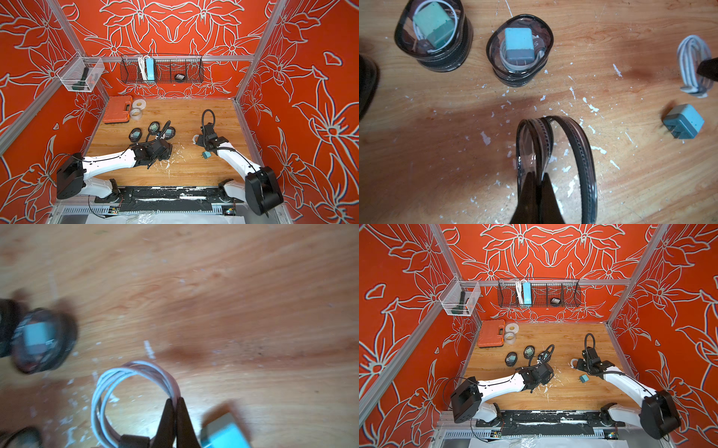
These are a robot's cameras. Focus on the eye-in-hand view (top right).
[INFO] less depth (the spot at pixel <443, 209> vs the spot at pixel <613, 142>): the spot at pixel <443, 209>
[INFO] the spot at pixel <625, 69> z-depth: 24.2 cm
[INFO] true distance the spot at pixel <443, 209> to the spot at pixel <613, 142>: 25.0 cm
